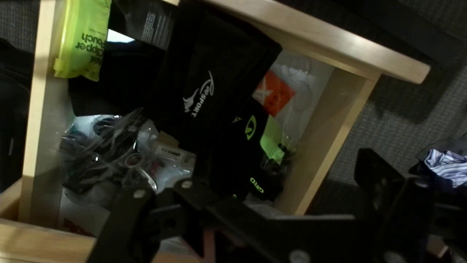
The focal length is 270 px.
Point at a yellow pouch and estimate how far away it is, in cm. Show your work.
Pixel: (85, 40)
Edge pixels: (61, 34), (105, 43)
Span in pixels = √((105 - 61)² + (43 - 34)²) = 45 px
True span ≈ 4.7 cm
Distance = focal length · true span / span in pixels = 270 · 4.7 / 45 = 28.2 cm
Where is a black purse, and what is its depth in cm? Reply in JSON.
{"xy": [226, 48], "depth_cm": 28.4}
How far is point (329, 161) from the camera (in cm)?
31.9
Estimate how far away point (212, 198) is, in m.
0.10
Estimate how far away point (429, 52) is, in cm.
87.8
